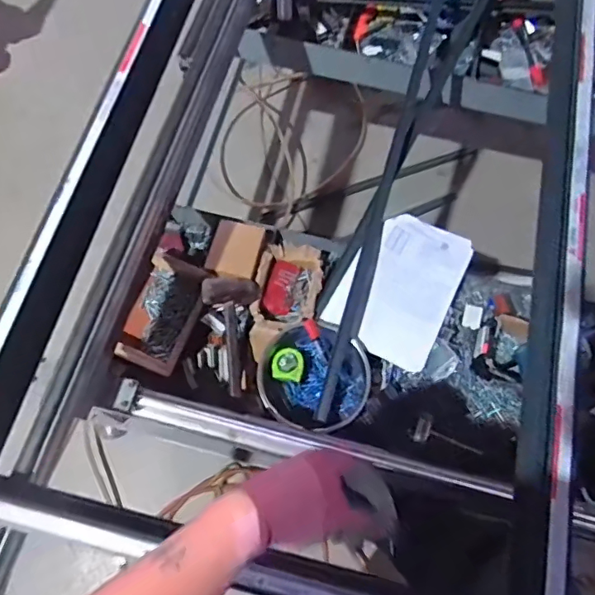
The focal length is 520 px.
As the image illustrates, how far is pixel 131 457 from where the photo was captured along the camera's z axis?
1603 mm

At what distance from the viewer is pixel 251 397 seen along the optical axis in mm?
1058

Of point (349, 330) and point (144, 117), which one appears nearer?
point (144, 117)

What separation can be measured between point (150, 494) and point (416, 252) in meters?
1.11

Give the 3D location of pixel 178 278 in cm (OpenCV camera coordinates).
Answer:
(-25.5, -4.0, 112.0)

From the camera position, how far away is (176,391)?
3.471ft

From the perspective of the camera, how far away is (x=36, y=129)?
241.1 cm

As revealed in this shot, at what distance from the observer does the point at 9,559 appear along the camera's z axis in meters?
0.69

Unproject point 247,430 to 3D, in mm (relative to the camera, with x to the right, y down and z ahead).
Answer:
(-83, 220, 867)

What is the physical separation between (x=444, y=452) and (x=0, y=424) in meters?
0.77

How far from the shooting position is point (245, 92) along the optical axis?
2.04 meters

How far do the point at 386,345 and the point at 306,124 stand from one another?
125.7 centimetres

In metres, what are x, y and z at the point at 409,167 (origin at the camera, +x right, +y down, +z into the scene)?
(0.481, -0.559, 2.248)

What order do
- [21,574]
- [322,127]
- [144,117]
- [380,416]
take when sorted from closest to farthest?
[144,117] < [380,416] < [21,574] < [322,127]

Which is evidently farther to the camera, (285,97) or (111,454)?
(285,97)

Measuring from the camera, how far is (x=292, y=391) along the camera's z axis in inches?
42.53

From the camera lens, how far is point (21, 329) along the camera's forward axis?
71.5 centimetres

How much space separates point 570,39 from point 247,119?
127.5 centimetres

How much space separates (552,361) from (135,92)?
782 millimetres

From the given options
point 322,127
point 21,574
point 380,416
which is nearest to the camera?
point 380,416

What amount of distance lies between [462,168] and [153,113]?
4.791 feet

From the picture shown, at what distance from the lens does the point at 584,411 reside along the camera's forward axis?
1.03 m

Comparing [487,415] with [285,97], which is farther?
[285,97]
